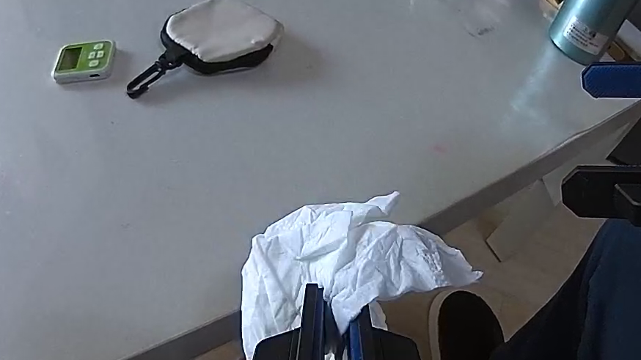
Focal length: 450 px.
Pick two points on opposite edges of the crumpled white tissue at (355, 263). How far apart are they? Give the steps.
Physical span ≈ 6.1 cm
Edge pixels: (241, 295), (441, 240)
Apparent span = sqrt((441 - 241)^2 + (295 - 240)^2) = 207 px
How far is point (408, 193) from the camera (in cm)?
27.4
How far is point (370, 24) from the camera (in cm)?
37.1
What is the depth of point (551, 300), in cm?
40.0
